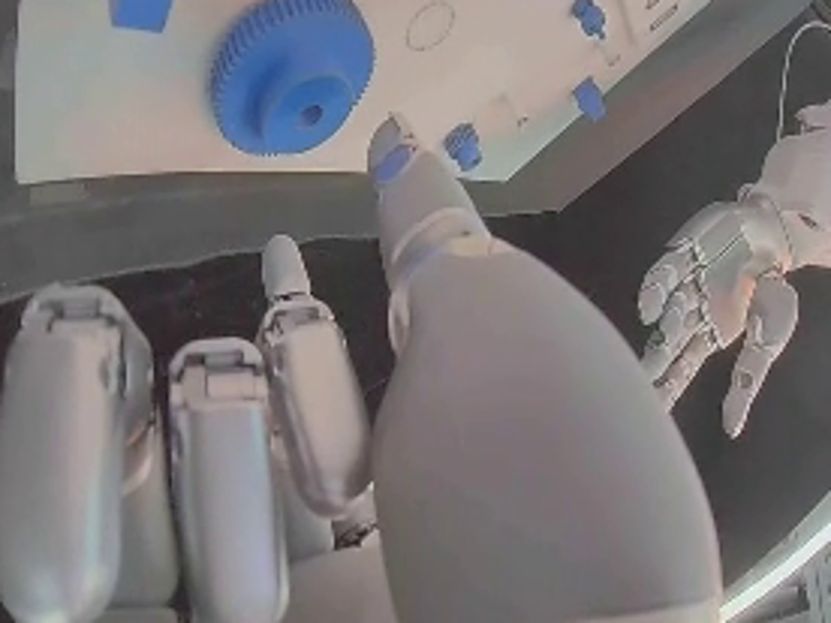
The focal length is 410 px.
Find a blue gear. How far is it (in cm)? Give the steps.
Location: (293, 64)
Endpoints: (227, 135), (354, 7)
Size in the image = sqrt((354 - 227)**2 + (135 - 7)**2) = 180 px
Physical size ~ 5.6 cm
Depth = focal length * physical size / size in the image = 410 * 5.6 / 180 = 12.8 cm
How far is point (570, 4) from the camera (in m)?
0.189
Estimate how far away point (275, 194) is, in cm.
21.7
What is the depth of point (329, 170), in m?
0.223
